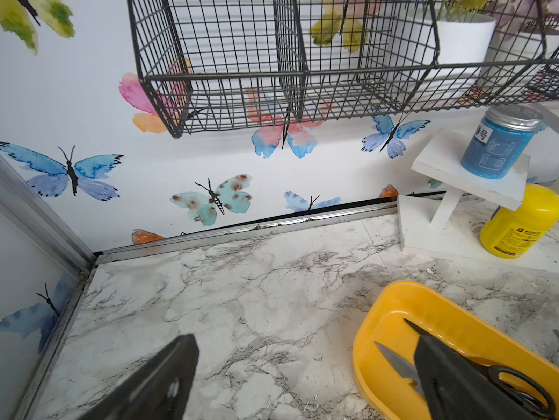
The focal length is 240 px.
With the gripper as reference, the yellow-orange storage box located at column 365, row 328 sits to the right.
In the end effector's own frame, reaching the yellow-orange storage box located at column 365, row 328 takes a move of 78 mm to the right, 172 mm down and 146 mm forward.
